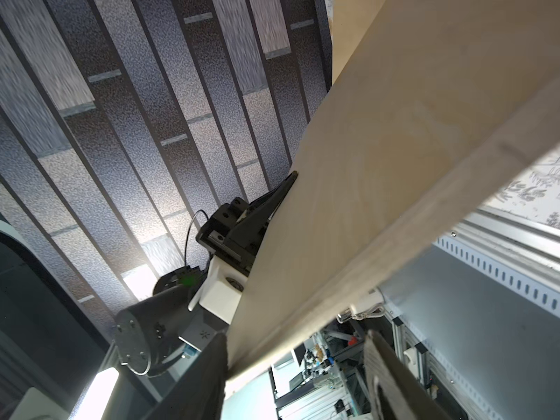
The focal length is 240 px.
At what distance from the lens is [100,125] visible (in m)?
0.627

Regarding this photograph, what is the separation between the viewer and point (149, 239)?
0.744m

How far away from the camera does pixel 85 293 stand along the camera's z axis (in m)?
0.751

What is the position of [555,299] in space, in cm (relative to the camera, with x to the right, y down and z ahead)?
(38.7, 11.8, 30.4)

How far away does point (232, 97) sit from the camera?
0.674 meters

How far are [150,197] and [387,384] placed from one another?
29.85 inches

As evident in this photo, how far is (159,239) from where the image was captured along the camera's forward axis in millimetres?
750

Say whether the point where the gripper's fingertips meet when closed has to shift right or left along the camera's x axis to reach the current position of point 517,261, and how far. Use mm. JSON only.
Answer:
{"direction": "right", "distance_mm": 360}

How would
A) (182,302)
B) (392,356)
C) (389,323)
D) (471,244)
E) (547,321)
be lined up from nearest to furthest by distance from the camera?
(392,356)
(182,302)
(547,321)
(471,244)
(389,323)

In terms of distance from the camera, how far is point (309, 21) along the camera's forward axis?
2.172ft

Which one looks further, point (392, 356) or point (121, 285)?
point (121, 285)

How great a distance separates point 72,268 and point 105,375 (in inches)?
11.72

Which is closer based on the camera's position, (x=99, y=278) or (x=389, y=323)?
(x=99, y=278)

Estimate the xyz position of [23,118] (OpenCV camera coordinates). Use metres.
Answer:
(-0.598, -0.201, 0.592)

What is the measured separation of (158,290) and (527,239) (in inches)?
19.08

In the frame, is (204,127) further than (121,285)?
No

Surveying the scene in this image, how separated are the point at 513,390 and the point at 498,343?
3.66 inches

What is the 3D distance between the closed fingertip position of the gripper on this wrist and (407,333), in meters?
0.869

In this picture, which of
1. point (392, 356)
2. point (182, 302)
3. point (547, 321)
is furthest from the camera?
point (547, 321)

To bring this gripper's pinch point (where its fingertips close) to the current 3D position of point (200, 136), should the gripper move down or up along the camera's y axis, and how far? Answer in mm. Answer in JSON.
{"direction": "up", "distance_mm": 246}

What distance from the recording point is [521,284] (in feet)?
1.124

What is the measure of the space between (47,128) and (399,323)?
1128 millimetres

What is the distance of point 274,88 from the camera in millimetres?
693

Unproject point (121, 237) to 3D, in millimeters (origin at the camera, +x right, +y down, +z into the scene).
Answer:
(-465, 77, 723)

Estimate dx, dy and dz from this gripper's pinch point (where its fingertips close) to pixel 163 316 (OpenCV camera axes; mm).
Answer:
(-110, 38, 123)

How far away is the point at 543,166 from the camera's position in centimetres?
27.2

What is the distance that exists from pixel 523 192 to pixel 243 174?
25.01 inches
